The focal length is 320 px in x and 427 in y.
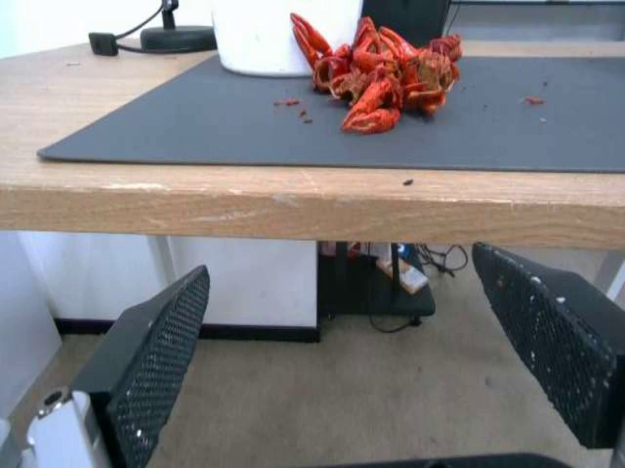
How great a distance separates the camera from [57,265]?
40.48 inches

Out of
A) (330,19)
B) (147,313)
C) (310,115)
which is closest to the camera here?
(147,313)

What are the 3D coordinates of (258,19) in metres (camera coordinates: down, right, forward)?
(-0.182, -0.059, 0.351)

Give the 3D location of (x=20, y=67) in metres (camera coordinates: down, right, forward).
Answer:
(-0.185, -0.417, 0.455)

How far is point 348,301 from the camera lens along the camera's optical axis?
3.899 ft

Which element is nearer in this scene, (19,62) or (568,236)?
(568,236)

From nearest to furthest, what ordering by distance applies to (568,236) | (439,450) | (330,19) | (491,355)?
(568,236) → (330,19) → (439,450) → (491,355)

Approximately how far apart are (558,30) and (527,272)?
3.487 meters

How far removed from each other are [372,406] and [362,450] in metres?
0.112

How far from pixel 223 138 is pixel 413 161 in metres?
0.129

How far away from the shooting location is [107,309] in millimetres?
1093

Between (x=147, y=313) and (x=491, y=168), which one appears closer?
(x=147, y=313)

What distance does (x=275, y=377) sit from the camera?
100.2cm

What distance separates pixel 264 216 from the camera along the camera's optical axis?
17.4 centimetres

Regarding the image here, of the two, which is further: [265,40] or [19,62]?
[19,62]

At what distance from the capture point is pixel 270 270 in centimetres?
101.9

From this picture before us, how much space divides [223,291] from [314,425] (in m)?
0.430

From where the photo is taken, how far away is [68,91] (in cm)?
34.6

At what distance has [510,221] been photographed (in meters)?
0.166

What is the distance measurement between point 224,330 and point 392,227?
1.029m

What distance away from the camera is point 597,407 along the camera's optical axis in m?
0.069

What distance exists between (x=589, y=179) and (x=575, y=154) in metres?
0.031

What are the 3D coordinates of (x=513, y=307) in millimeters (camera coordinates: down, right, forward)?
(16, 61, 96)
